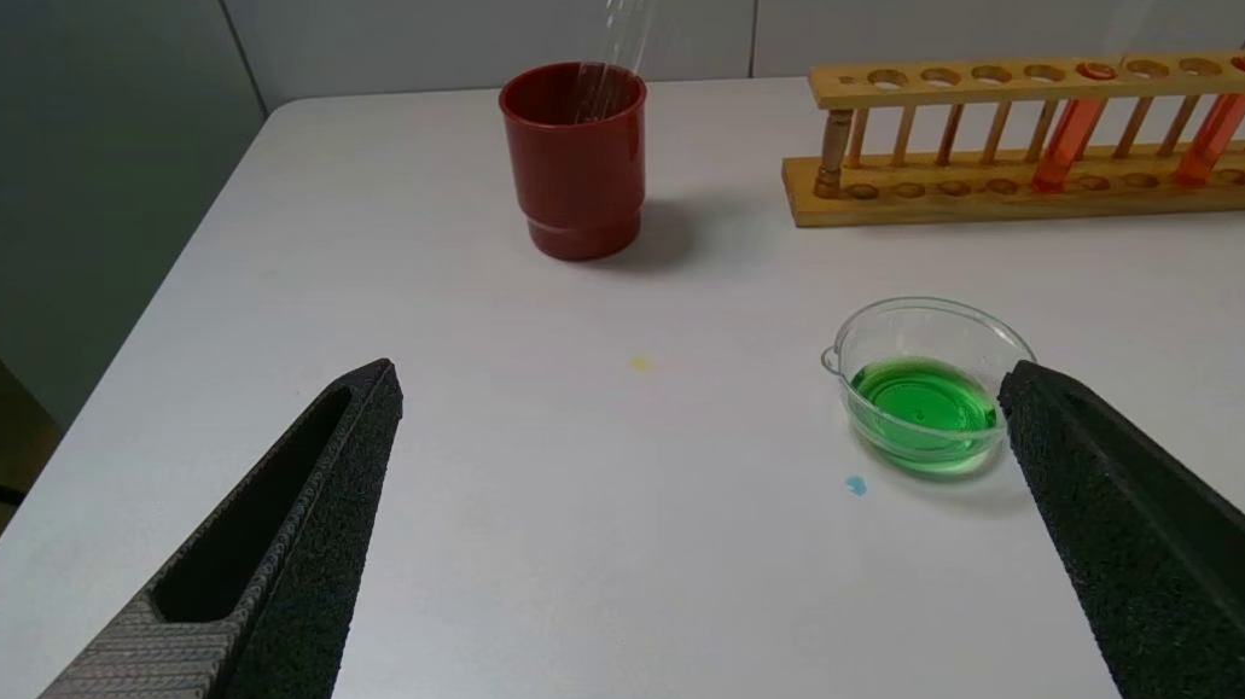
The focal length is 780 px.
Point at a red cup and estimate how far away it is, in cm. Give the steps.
Position in the image: (577, 162)
Opposite edges: (572, 63), (572, 260)
Size in the image = 260 − 63 = 197 px
Physical size ≈ 11.6 cm
Depth = focal length × physical size / size in the image = 780 × 11.6 / 197 = 45.9 cm
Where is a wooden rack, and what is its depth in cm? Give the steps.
Position in the image: (931, 186)
Opposite edges: (1098, 59), (1104, 214)
Size in the image = √((1104 − 1098)² + (214 − 59)²) = 155 px
Physical size ≈ 9.7 cm
Depth = focal length × physical size / size in the image = 780 × 9.7 / 155 = 48.8 cm
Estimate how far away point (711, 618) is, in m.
0.31
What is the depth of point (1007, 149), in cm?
52.3
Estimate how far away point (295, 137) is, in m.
0.58
